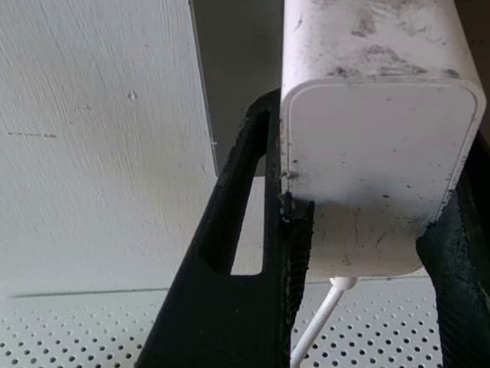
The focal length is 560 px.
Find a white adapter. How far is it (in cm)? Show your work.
Pixel: (379, 87)
Opposite edges: (282, 96), (483, 96)
Apparent size = 483 − 282 = 201 px
True size ≈ 3.0 cm
Distance from the camera = focal length × true size / apparent size = 560 × 3.0 / 201 = 8.4 cm
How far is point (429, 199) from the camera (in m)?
0.10
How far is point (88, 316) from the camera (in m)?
0.20
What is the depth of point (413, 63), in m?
0.08
